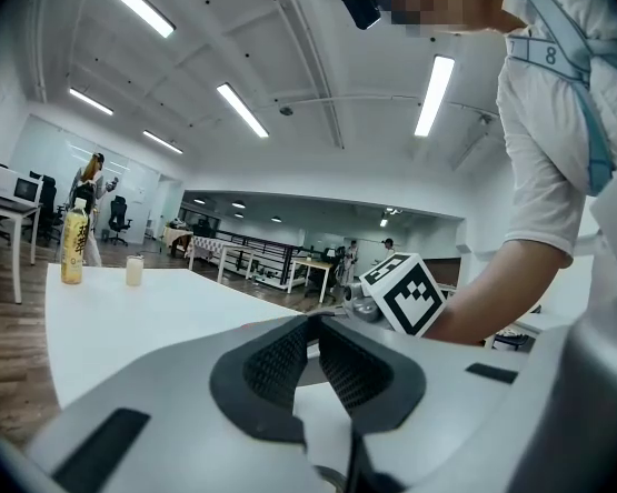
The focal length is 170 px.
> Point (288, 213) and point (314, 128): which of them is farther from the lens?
Point (288, 213)
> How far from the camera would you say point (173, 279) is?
1.8 feet
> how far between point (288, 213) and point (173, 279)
13.8 feet
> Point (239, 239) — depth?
14.6 feet
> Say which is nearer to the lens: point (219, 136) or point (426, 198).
Point (426, 198)
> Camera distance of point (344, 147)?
10.2 feet
